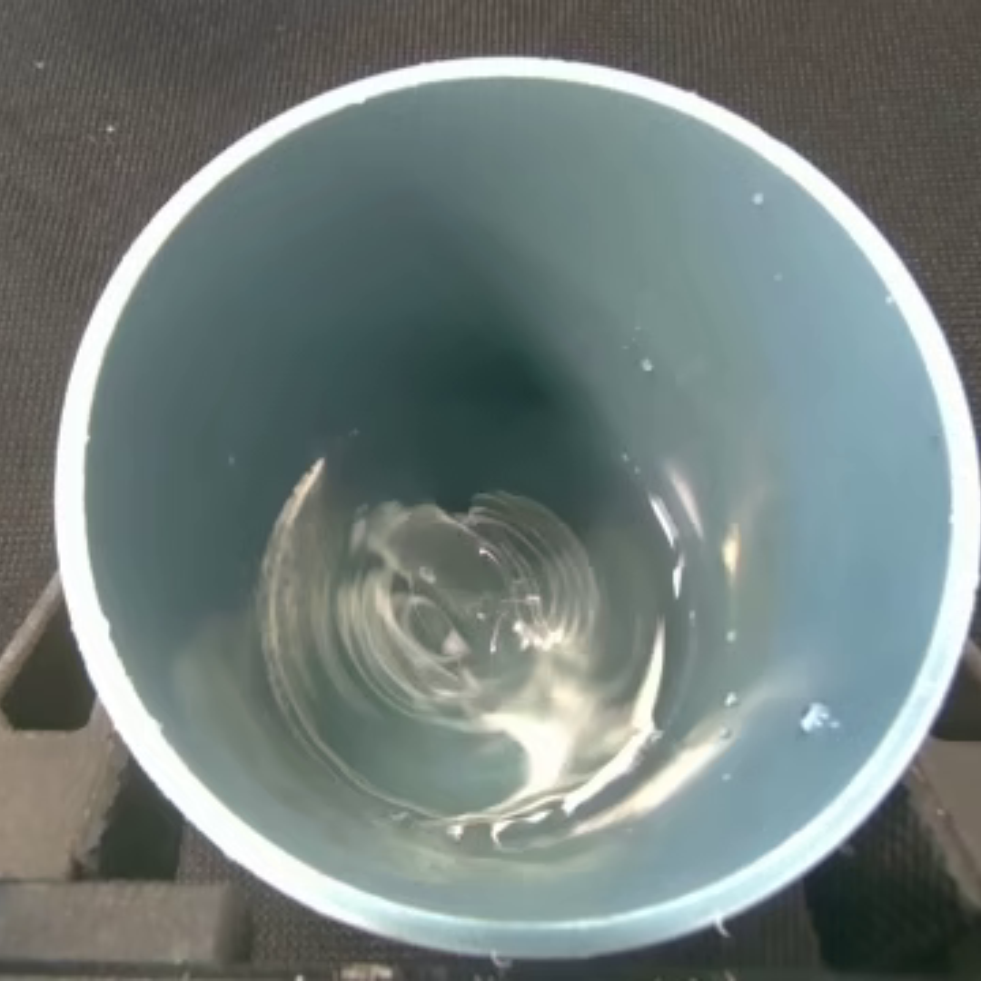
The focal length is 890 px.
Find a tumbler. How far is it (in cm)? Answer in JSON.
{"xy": [200, 328], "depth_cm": 9.0}
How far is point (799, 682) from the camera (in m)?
0.089
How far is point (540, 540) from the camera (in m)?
0.146
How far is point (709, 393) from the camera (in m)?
0.107
